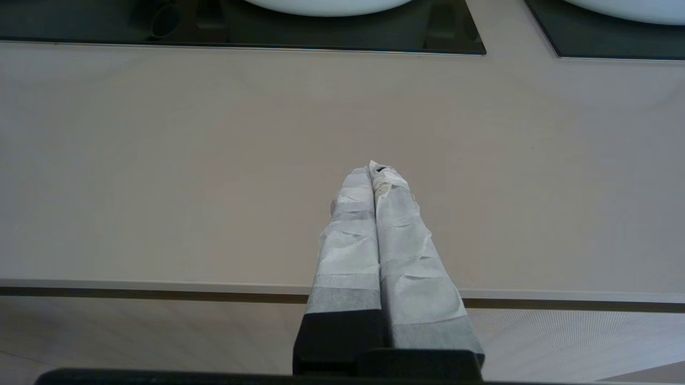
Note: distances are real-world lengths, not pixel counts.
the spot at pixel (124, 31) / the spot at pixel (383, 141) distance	315mm.
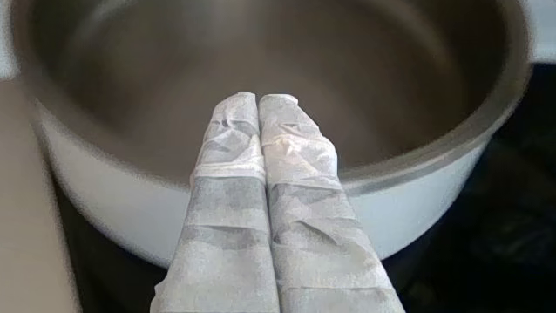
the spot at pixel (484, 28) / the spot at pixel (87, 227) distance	307mm.
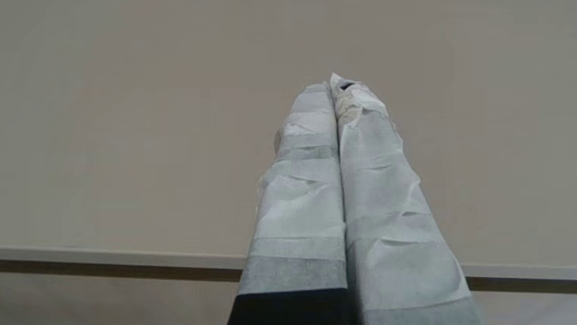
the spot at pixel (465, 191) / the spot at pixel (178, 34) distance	175mm.
